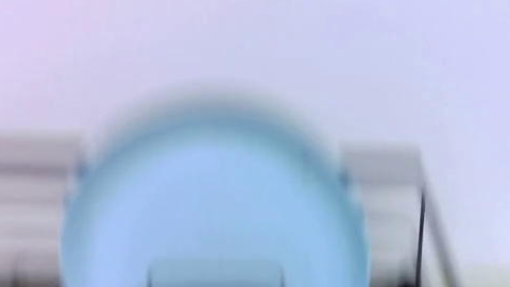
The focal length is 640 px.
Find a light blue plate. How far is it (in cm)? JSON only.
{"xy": [213, 206], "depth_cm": 40.3}
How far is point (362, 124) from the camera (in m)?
0.52
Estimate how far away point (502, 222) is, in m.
0.57
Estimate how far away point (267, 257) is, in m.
0.42
